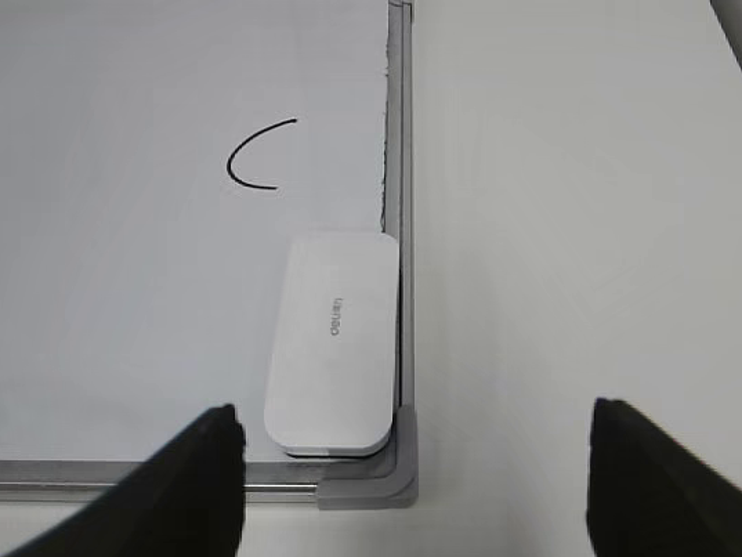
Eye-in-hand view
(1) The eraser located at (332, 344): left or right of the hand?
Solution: Left.
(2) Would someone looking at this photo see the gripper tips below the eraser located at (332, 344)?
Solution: Yes.
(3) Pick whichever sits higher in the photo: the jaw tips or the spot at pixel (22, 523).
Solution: The jaw tips.
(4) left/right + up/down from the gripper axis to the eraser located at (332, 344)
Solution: 1.5 inches to the left, 3.4 inches down.
